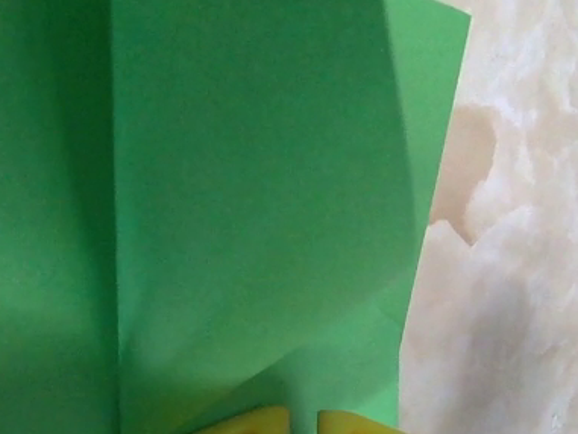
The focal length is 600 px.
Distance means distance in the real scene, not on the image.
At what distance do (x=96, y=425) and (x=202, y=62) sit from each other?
1.74 inches

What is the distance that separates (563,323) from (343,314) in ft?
0.447

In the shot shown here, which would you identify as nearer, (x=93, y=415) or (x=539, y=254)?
(x=93, y=415)

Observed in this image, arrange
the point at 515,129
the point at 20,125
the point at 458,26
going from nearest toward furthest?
the point at 20,125 < the point at 458,26 < the point at 515,129

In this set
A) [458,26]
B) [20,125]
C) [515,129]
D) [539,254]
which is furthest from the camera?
[539,254]

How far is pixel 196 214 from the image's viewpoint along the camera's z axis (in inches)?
2.87

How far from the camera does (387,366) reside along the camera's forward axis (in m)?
0.115

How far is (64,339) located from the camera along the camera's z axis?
6.5 centimetres

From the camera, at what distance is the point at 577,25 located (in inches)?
5.75

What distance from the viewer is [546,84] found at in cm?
14.1

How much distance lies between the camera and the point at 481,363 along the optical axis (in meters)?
0.155

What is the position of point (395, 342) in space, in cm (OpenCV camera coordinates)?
(2.1, 2.4, 11.5)

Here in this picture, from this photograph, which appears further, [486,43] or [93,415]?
[486,43]

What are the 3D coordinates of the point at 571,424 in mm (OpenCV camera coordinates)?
(120, 88, 250)

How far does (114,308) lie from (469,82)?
0.080 meters

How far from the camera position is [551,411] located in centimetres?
22.1

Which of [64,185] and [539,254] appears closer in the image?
[64,185]

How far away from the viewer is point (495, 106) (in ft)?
0.408

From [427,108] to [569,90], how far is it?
2.72 inches

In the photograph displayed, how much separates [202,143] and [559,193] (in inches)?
5.07

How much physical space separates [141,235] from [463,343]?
99 millimetres

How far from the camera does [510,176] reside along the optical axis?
0.457 feet

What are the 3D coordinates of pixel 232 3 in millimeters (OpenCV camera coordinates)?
(-6, -24, 68)
